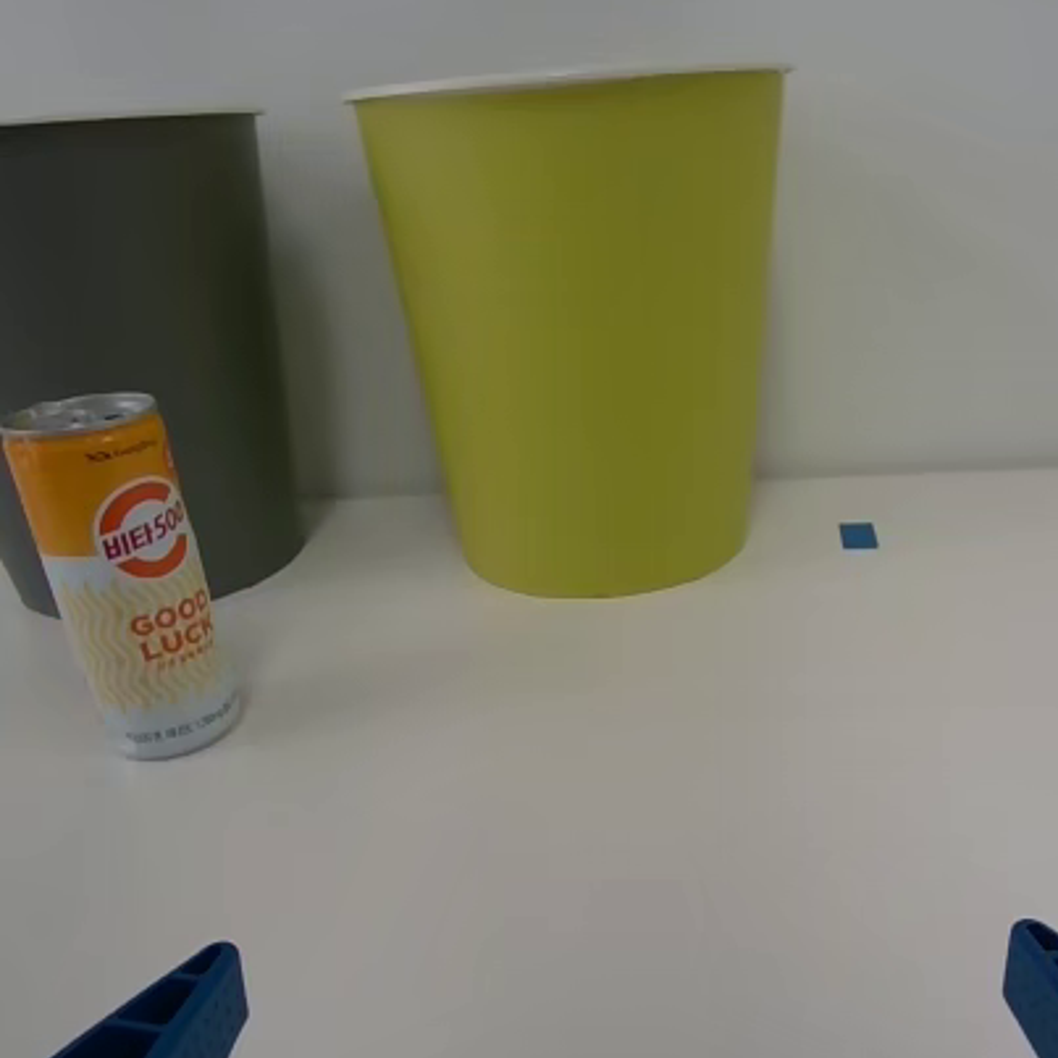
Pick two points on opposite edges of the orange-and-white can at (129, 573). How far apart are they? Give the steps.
Actual size ~ 14.0 cm
Edge pixels: (71, 399), (188, 751)
Size in pixels = sqrt((188 - 71)**2 + (751 - 399)**2) = 371 px
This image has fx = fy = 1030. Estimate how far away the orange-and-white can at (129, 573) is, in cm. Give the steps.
Depth = focal length * actual size / size in pixels = 1030 * 14.0 / 371 = 38.9 cm
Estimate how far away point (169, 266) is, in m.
0.47
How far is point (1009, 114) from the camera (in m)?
0.56
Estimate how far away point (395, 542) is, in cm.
61.2
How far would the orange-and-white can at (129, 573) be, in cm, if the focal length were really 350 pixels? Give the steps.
Depth = focal length * actual size / size in pixels = 350 * 14.0 / 371 = 13.2 cm
